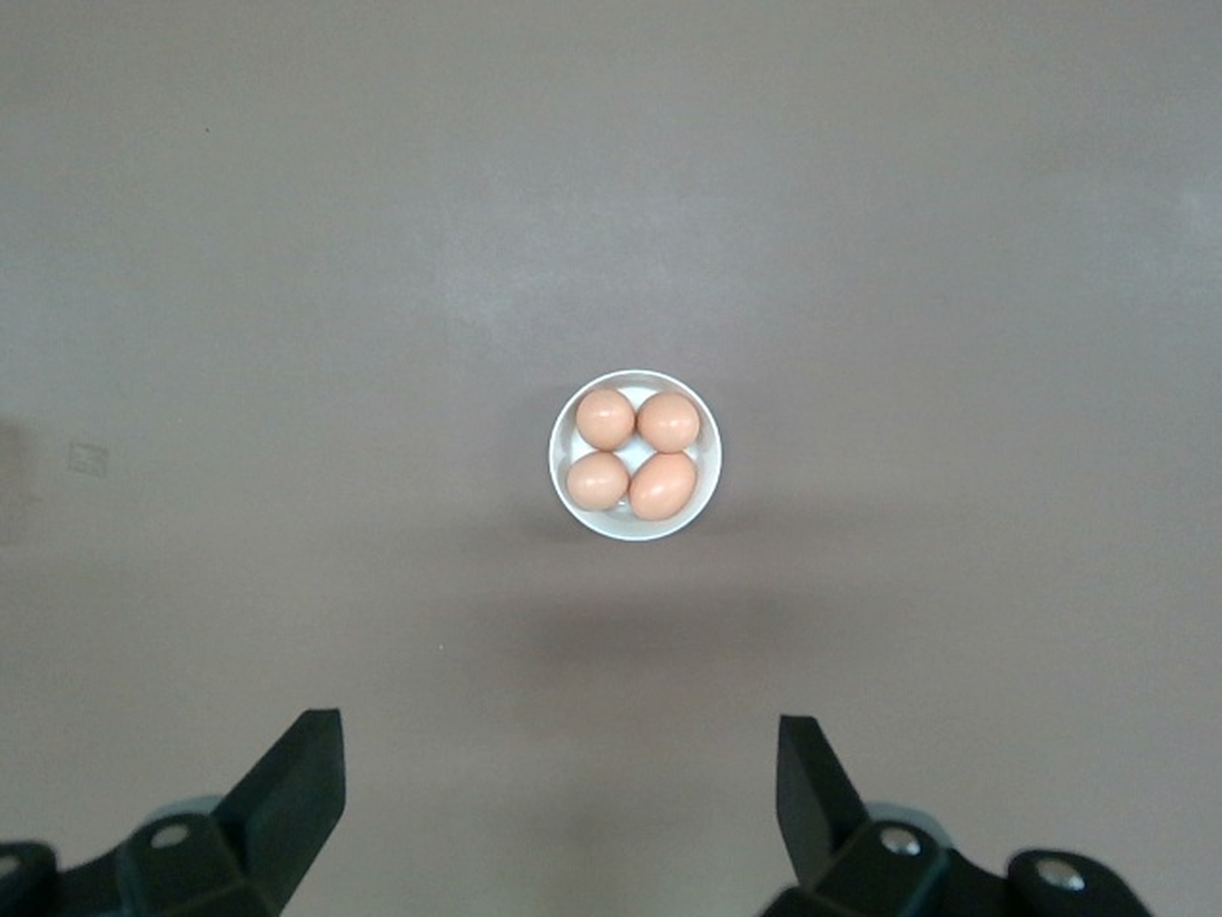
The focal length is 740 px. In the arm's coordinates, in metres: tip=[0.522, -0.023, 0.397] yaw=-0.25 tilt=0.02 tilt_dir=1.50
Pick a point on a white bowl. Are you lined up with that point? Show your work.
White bowl: at (634, 383)
Where the gripper would land: (597, 500)
Gap right in the picture ~ 0.028 m
Gap up in the picture ~ 0.081 m
Picture right, in the arm's axes = (cos(yaw), sin(yaw)) = (cos(-0.25), sin(-0.25)) = (0.969, -0.247)
Picture up, in the arm's axes = (-sin(yaw), cos(yaw)) = (0.247, 0.969)
Move = gap right * picture right + gap up * picture up = 0.028 * (0.969, -0.247) + 0.081 * (0.247, 0.969) = (0.047, 0.072) m
Target = tip + move = (0.522, -0.023) + (0.047, 0.072) = (0.569, 0.049) m
Distance to move = sqrt(0.047**2 + 0.072**2) = 0.086 m
Lined up (within 0.02 m)? 0.086 >= 0.02, so no
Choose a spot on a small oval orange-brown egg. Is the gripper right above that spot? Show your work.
Small oval orange-brown egg: at (663, 486)
Where the gripper would land: (597, 500)
Gap right in the picture ~ 0.046 m
Gap up in the picture ~ 0.009 m
Picture right, in the arm's axes = (cos(yaw), sin(yaw)) = (cos(-0.25), sin(-0.25)) = (0.969, -0.247)
Picture up, in the arm's axes = (-sin(yaw), cos(yaw)) = (0.247, 0.969)
Move = gap right * picture right + gap up * picture up = 0.046 * (0.969, -0.247) + 0.009 * (0.247, 0.969) = (0.047, -0.003) m
Target = tip + move = (0.522, -0.023) + (0.047, -0.003) = (0.569, -0.026) m
Distance to move = sqrt(0.047**2 + (-0.003)**2) = 0.047 m
Lined up (within 0.02 m)? 0.047 >= 0.02, so no
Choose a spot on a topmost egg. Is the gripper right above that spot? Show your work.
Topmost egg: at (604, 411)
Where the gripper would land: (597, 500)
Gap right in the picture ~ 0.006 m
Gap up in the picture ~ 0.061 m
Picture right, in the arm's axes = (cos(yaw), sin(yaw)) = (cos(-0.25), sin(-0.25)) = (0.969, -0.247)
Picture up, in the arm's axes = (-sin(yaw), cos(yaw)) = (0.247, 0.969)
Move = gap right * picture right + gap up * picture up = 0.006 * (0.969, -0.247) + 0.061 * (0.247, 0.969) = (0.021, 0.058) m
Target = tip + move = (0.522, -0.023) + (0.021, 0.058) = (0.543, 0.035) m
Distance to move = sqrt(0.021**2 + 0.058**2) = 0.062 m
Lined up (within 0.02 m)? 0.062 >= 0.02, so no
